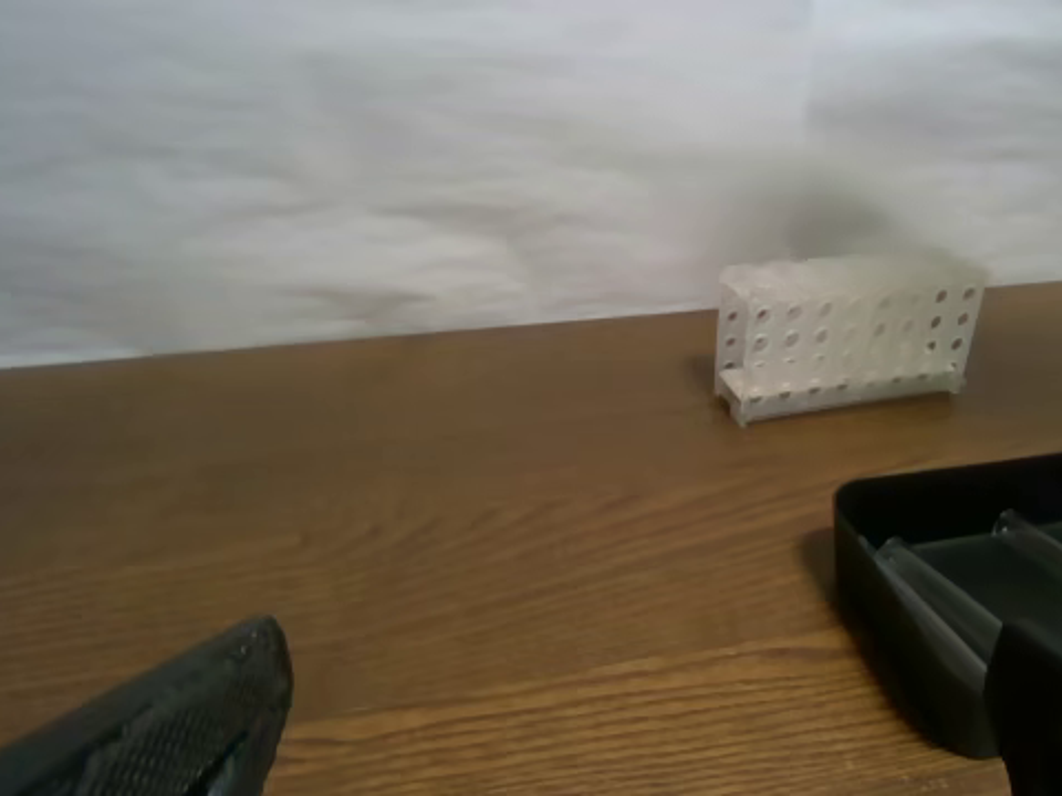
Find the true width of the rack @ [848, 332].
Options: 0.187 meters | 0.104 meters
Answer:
0.104 meters
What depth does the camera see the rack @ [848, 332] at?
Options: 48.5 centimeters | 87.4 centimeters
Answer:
48.5 centimeters
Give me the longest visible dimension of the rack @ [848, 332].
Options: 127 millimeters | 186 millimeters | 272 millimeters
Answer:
186 millimeters
